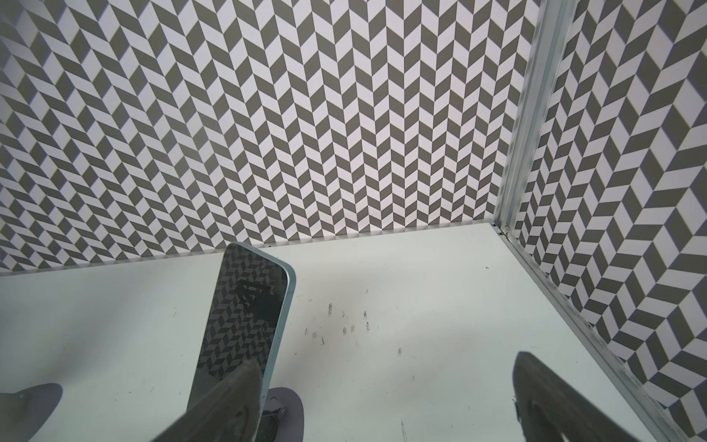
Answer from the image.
deeper object, the surface at (268,176) vs the surface at (320,78) = surface at (268,176)
the surface at (268,176)–the surface at (435,25) distance (cm) = 34.7
the surface at (165,111) to the surface at (436,376) straight line (cm) = 51.6
